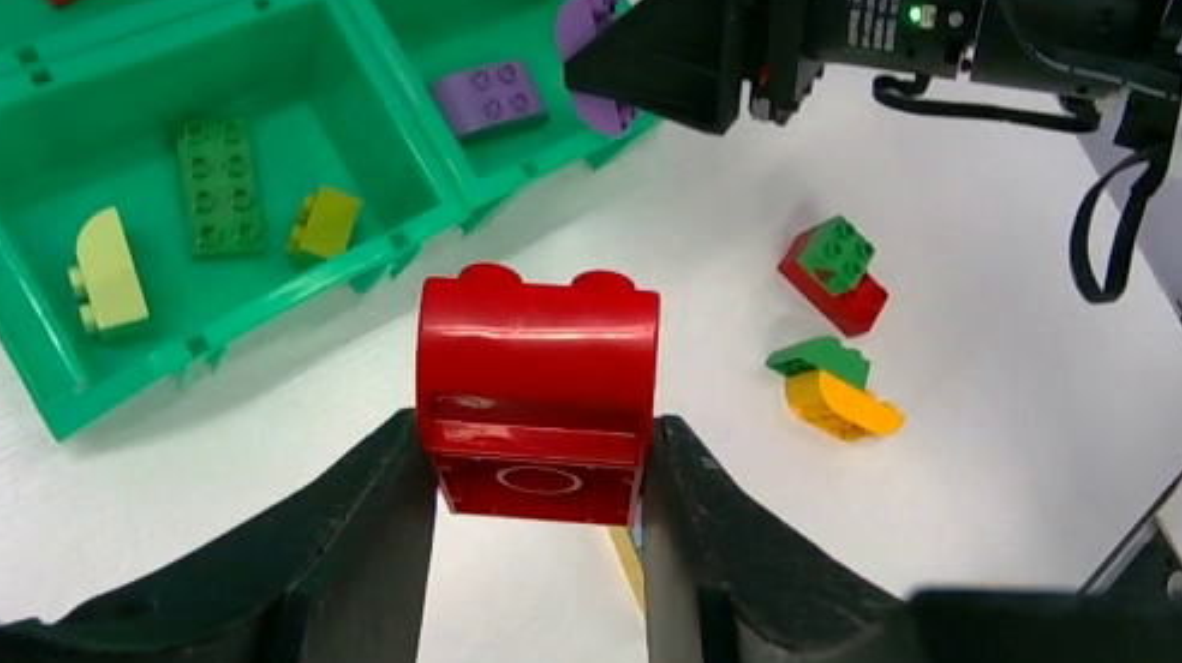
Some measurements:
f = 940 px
If pixel size alone were used to judge real size, would that method overestimate or underestimate the green brick at [219, 183] relative to the red brick at [534, 397]?
Answer:
Underestimate.
If a second camera were placed far out along the first camera's view direction, facing back at it, which object would it see as closer, the red brick at [534, 397] or the lime brick at [109, 272]?
Answer:
The lime brick.
Of the green brick at [219, 183] or the red brick at [534, 397], which would a right-moving sweep hit last?
Answer:
The red brick.
With zero at the image's left edge, would a horizontal ruler reading at the green brick at [219, 183] exceed one at the red brick at [534, 397]?
Answer:
No.
